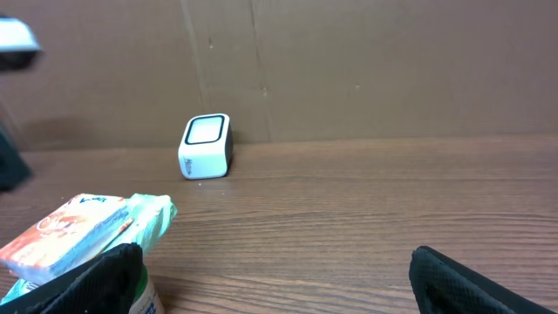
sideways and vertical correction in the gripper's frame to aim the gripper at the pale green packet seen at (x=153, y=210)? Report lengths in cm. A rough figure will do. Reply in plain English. Move the gripper 11 cm left and 8 cm down.
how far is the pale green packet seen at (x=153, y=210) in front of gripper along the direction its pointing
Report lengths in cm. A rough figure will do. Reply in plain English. 14 cm.
